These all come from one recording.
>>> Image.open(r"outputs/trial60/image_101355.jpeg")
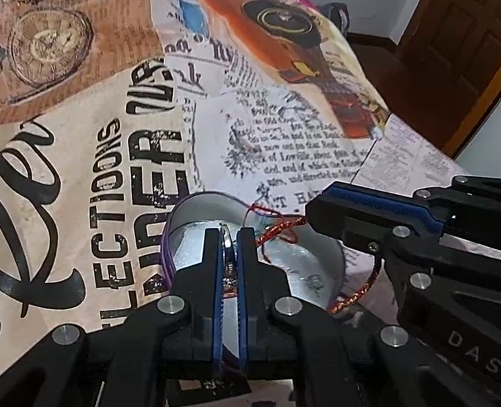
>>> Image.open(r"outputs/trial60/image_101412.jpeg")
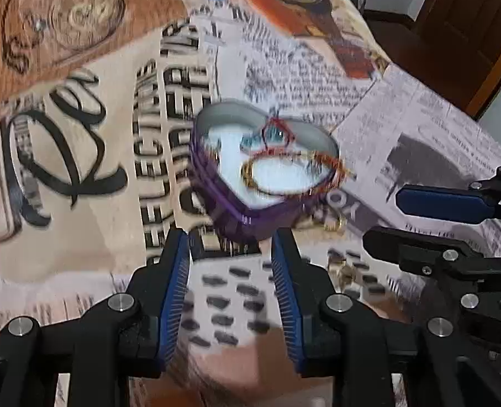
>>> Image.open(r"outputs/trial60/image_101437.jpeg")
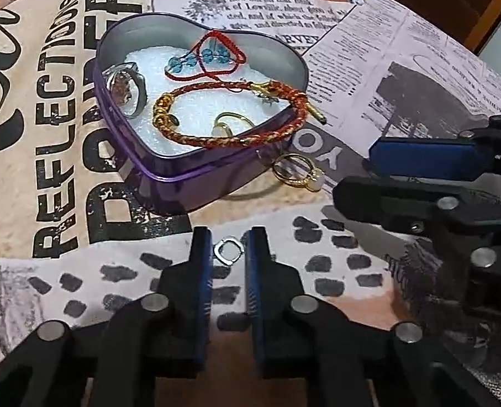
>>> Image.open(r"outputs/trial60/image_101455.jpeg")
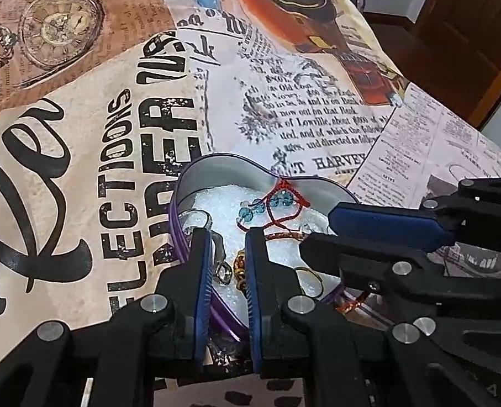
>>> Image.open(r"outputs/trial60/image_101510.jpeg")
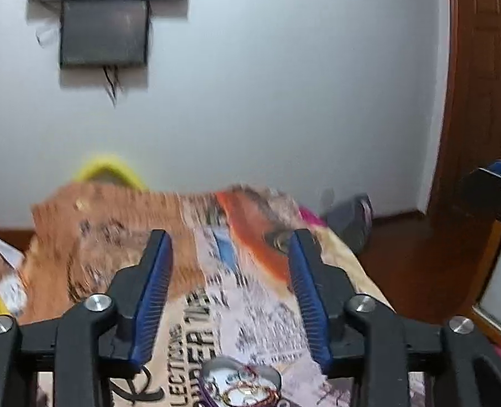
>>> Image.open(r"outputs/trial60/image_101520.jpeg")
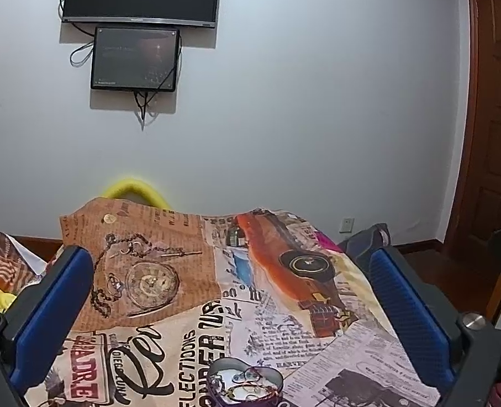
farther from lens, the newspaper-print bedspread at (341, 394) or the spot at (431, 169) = the spot at (431, 169)
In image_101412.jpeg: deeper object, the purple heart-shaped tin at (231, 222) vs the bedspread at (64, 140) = the bedspread
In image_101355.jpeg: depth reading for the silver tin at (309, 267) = 19.0 cm
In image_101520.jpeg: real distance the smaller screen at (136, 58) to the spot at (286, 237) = 101.2 cm
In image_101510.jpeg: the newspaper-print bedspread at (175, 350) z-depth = 44.8 cm
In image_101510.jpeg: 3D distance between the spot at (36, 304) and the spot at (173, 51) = 121.8 cm
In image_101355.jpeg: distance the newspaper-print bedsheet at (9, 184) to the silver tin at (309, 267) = 20.7 cm
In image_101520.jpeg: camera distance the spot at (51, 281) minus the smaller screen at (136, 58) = -125.4 cm
